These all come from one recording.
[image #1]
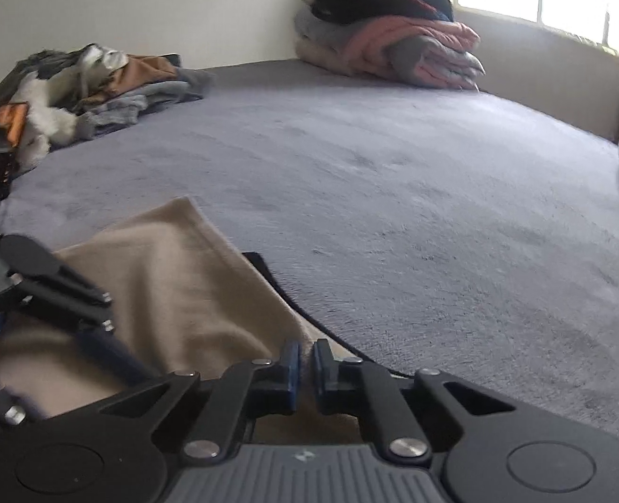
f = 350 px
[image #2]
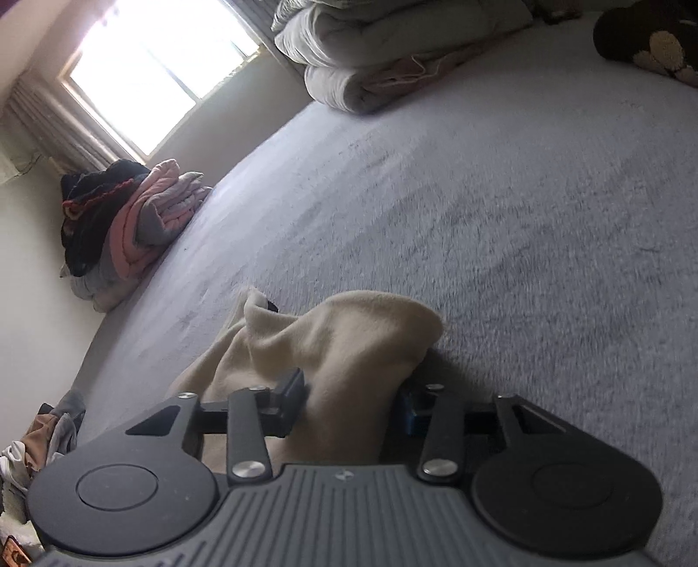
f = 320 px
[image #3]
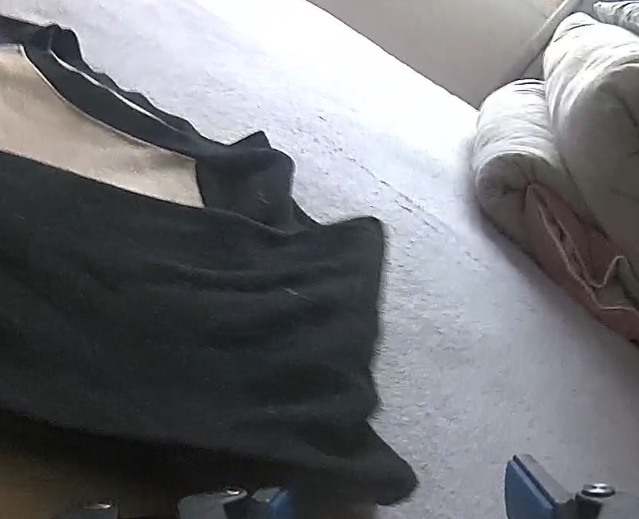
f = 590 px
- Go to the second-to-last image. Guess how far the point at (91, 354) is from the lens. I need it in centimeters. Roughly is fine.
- 103 centimeters
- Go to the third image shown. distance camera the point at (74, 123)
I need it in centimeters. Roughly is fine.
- 25 centimeters
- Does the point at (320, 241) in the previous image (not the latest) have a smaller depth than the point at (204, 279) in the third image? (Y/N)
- N
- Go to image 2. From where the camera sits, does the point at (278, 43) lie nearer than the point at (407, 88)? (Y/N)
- N
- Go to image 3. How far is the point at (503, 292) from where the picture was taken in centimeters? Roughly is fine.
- 39 centimeters
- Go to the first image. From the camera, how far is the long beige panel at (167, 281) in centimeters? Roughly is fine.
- 22 centimeters
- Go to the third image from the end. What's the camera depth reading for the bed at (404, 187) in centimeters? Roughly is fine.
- 39 centimeters
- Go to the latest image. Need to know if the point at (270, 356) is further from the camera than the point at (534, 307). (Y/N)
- N
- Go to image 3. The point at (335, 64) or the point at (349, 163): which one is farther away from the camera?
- the point at (335, 64)
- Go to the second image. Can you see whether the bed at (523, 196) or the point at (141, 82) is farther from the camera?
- the point at (141, 82)
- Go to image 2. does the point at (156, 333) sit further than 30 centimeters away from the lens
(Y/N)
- Y
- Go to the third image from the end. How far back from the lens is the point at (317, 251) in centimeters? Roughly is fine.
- 28 centimeters
